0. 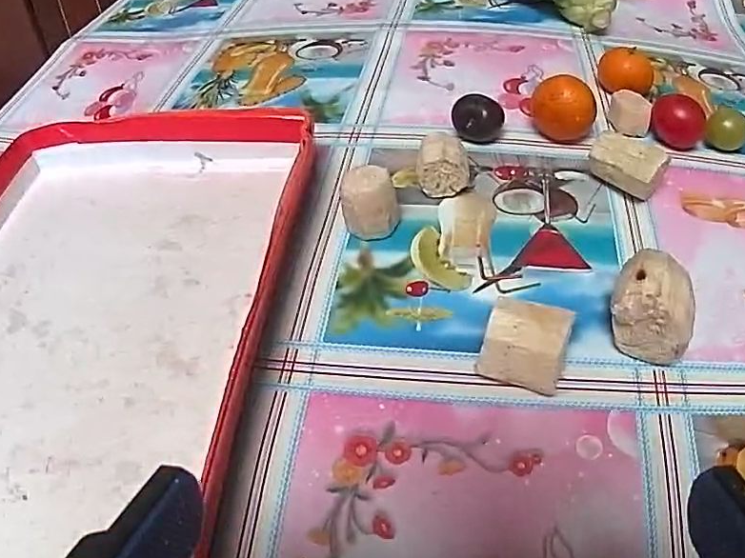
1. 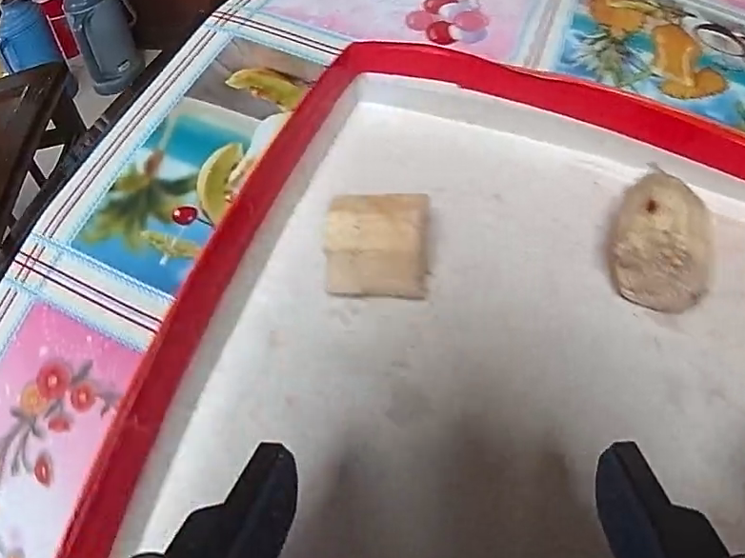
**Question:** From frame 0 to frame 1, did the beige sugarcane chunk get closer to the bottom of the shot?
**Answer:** no

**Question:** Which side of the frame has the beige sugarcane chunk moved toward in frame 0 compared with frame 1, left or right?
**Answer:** right

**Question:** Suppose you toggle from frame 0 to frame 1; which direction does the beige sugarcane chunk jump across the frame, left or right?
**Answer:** left

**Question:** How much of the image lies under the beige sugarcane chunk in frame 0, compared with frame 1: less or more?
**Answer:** less

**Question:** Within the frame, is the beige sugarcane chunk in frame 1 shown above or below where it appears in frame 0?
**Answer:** above

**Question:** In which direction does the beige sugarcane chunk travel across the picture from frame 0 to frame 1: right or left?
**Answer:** left

